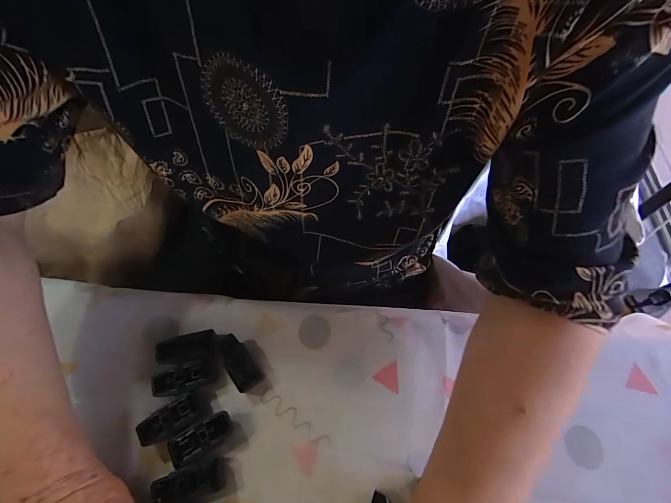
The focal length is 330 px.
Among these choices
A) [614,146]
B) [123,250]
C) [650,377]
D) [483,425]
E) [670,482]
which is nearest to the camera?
[614,146]

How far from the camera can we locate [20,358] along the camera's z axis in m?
0.224

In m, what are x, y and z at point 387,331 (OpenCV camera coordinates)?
(0.050, 0.078, 0.326)

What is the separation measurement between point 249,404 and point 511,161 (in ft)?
0.926

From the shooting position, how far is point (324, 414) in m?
0.292

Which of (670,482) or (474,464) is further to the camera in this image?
(670,482)

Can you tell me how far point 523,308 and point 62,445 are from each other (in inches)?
12.78

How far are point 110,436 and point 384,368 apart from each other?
236mm

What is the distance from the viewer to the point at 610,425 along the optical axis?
0.955ft

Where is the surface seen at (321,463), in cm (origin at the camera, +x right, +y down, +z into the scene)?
(-1.2, 17.5, 27.6)

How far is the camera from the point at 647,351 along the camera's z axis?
31.6 centimetres

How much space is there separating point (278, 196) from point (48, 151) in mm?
169

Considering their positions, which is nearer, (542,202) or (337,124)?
(542,202)

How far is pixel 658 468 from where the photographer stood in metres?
0.281

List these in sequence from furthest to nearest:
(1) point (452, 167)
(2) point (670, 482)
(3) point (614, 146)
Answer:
(2) point (670, 482), (1) point (452, 167), (3) point (614, 146)

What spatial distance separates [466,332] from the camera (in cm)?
32.4

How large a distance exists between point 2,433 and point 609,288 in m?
0.390

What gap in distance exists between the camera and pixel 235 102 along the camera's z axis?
222mm

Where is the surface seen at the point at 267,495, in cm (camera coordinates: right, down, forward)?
(-5.5, 19.5, 26.7)

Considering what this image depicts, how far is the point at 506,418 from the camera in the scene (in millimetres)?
204

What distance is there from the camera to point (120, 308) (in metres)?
0.328

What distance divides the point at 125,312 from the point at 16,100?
195 millimetres
